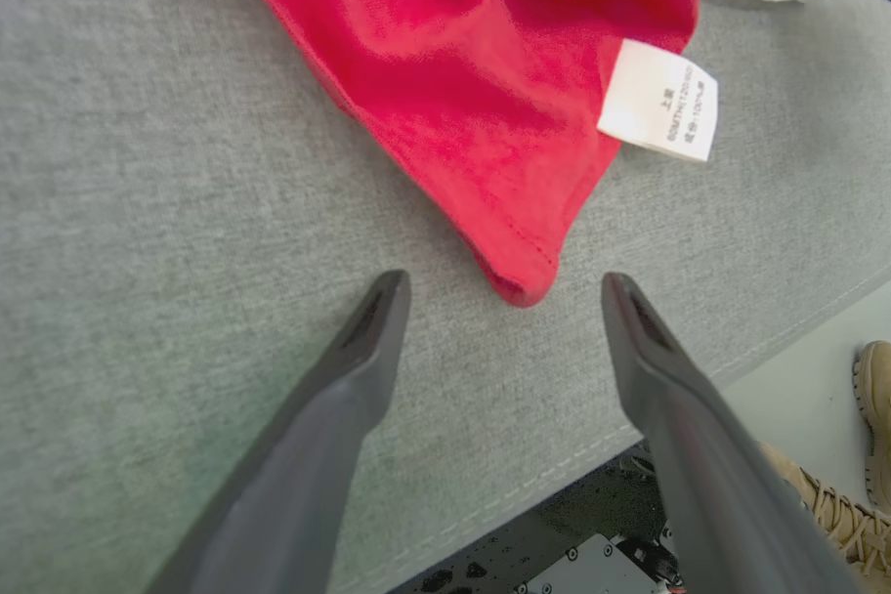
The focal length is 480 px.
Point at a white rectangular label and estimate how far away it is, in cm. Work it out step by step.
Location: (660, 101)
Edge pixels: (649, 150), (678, 55)
Apparent size = sqrt((678 - 649)^2 + (150 - 55)^2) = 99 px
Real size: about 2.7 cm
Depth = focal length * real size / apparent size = 480 * 2.7 / 99 = 13.1 cm
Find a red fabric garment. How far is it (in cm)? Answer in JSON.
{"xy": [472, 63], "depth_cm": 10.6}
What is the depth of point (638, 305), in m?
0.093
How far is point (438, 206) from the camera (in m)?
0.113
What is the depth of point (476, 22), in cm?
10.5
